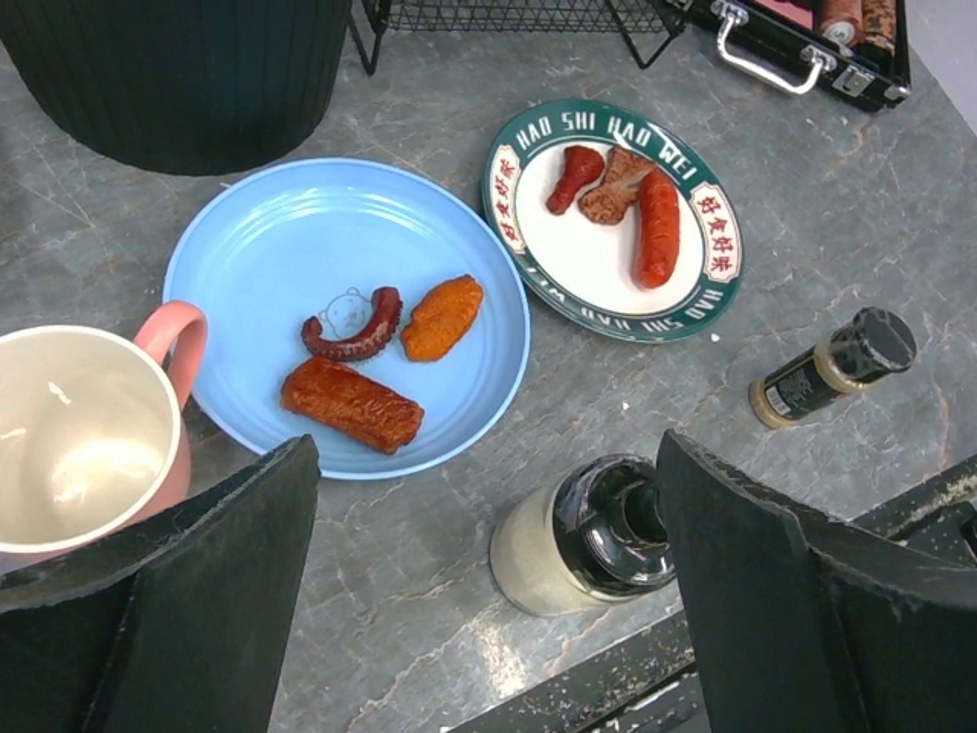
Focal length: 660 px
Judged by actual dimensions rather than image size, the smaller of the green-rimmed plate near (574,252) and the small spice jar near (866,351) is the small spice jar.
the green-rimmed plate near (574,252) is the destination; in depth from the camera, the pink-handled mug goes farther
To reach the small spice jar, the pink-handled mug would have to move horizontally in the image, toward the right.
